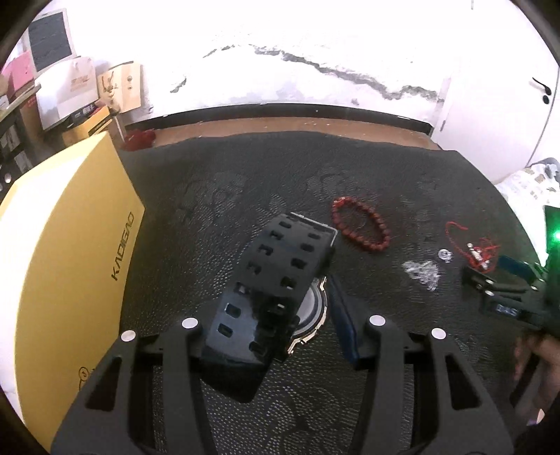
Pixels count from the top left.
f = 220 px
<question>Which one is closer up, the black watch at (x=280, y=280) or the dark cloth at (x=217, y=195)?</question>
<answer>the black watch</answer>
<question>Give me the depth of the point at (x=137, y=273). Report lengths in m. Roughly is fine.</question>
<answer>0.17 metres</answer>
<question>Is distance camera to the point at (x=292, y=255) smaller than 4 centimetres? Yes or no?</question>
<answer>no</answer>
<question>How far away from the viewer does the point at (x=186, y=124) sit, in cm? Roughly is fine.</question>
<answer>131 centimetres</answer>
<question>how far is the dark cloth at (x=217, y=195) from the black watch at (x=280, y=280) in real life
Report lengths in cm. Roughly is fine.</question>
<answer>18 centimetres</answer>
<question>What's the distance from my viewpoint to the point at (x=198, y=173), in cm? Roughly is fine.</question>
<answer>26 centimetres</answer>
